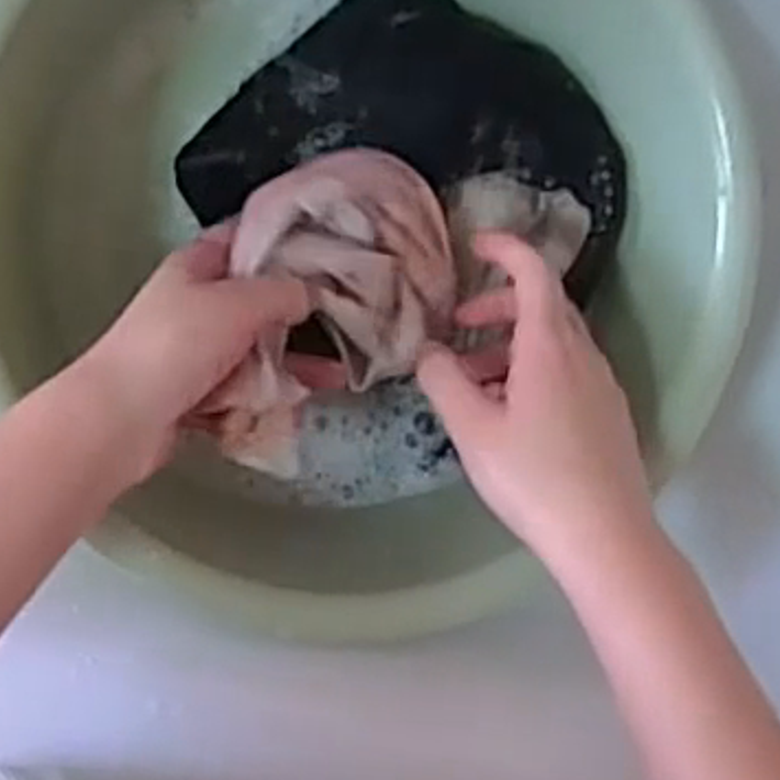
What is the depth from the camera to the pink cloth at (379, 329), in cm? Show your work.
Opposite edges: (230, 234), (589, 234)
Physical size parallel to the image plane ≈ 14.0 cm
Size in pixels = 589 - 230 = 359 px
Focal length ≈ 1300 px
Distance = focal length * physical size / size in pixels = 1300 * 14.0 / 359 = 50.7 cm
